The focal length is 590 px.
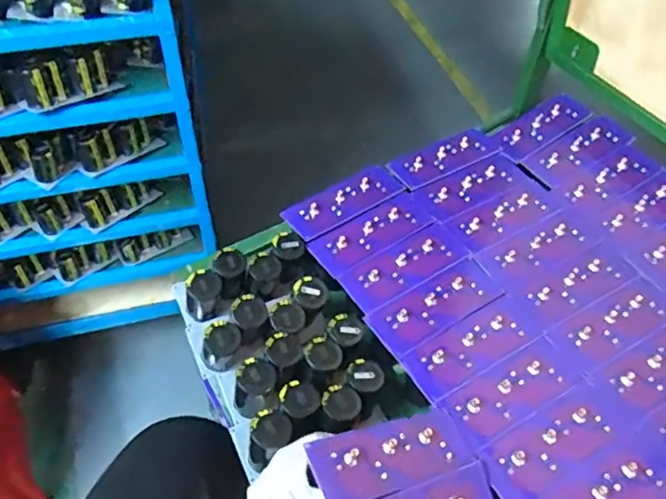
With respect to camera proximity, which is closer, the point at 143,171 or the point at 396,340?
the point at 396,340

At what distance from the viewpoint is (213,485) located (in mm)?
528

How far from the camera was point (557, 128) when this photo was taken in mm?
750

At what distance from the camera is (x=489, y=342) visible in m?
0.556

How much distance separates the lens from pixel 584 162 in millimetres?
709

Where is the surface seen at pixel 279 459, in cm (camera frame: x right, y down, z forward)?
(-4.2, 16.4, 46.0)

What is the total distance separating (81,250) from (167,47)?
1.496ft

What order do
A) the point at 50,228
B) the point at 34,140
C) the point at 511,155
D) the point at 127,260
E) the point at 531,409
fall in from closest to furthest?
the point at 531,409 → the point at 511,155 → the point at 34,140 → the point at 50,228 → the point at 127,260

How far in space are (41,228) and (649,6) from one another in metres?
0.920

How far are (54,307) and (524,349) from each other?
0.956 m

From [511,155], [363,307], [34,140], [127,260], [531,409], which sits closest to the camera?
[531,409]

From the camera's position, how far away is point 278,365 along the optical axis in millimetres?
517

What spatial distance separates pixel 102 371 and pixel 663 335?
103.7 cm

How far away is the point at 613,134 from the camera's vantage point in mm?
738

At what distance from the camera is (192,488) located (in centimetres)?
52.7

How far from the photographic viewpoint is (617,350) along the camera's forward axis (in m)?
0.554

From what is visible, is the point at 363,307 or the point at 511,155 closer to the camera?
the point at 363,307

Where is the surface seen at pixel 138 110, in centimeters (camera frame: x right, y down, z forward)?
(-27.9, -19.9, 84.5)

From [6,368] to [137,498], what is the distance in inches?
31.11

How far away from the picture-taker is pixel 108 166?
93.1 cm

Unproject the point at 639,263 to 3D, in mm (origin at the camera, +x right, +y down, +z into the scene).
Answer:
(322, 14, 618)

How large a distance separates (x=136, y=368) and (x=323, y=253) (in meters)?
0.760

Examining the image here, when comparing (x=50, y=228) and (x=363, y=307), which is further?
(x=50, y=228)
